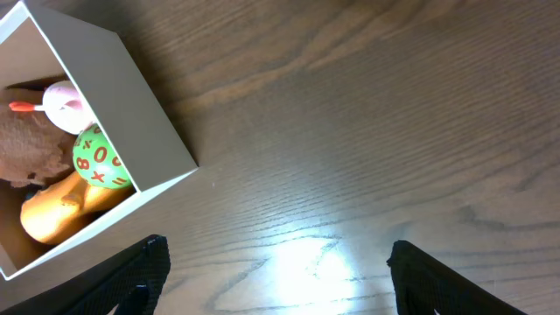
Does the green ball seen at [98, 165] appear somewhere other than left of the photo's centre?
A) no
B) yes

A) no

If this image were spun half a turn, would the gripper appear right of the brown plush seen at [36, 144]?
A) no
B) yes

A) no

